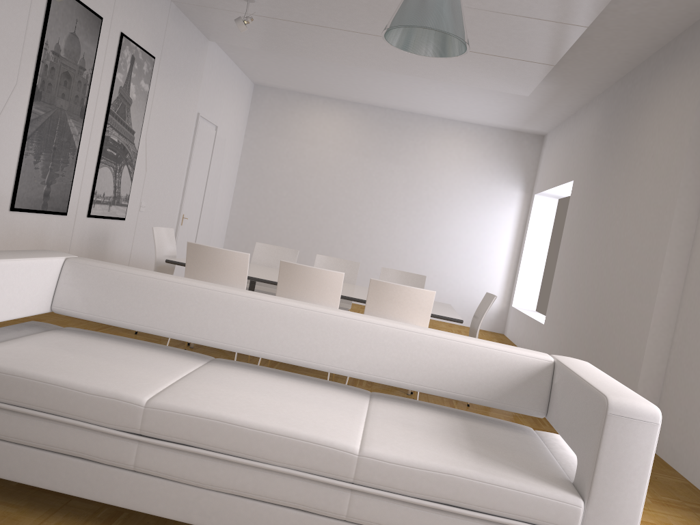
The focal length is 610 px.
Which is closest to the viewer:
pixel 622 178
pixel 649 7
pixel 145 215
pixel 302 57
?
pixel 649 7

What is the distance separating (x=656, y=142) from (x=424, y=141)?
550cm

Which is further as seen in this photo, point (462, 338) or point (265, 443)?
point (462, 338)

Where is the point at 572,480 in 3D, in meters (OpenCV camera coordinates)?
(0.80, 0.82, 2.17)

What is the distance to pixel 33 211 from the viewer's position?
16.1 ft

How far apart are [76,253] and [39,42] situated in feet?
6.48

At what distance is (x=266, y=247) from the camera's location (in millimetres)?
6451

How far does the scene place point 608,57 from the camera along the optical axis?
624 centimetres

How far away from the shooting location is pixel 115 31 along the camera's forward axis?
5616 mm

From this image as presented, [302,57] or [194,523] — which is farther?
[302,57]

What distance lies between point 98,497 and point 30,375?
1.59ft

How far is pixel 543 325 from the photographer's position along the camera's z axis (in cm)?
799

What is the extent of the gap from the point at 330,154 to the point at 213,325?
27.4ft

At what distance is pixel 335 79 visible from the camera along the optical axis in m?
9.39

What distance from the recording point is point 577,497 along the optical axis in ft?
6.48

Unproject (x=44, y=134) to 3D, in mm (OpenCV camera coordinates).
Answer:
(-2440, -921, 4833)

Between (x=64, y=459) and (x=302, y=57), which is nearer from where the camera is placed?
(x=64, y=459)

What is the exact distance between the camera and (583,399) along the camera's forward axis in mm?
2171

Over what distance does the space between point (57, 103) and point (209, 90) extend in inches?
157

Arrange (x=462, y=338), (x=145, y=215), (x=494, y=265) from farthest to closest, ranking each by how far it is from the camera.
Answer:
(x=494, y=265), (x=145, y=215), (x=462, y=338)

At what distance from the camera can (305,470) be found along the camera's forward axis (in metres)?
2.03

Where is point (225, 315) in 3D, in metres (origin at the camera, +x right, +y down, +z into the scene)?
(-0.55, 0.29, 2.70)

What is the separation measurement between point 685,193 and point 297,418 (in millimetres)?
3960
